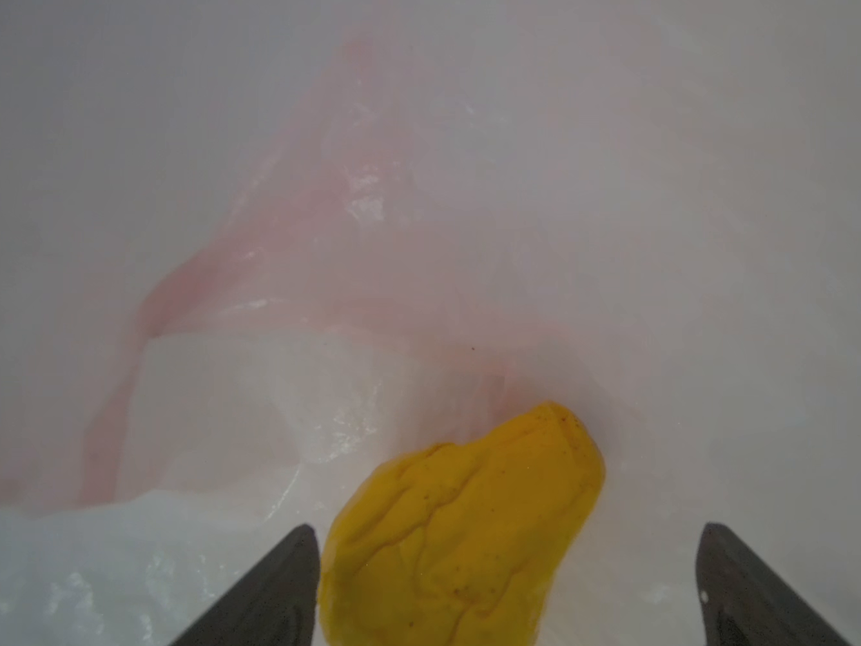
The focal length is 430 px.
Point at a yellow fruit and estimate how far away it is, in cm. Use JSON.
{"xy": [452, 534], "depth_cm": 10.2}
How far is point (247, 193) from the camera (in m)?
0.175
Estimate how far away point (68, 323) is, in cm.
18.2
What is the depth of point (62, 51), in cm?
20.4
